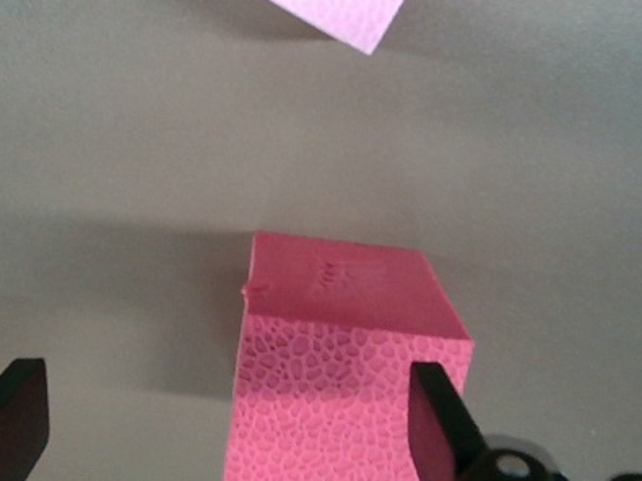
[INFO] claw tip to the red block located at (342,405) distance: 3.1 centimetres
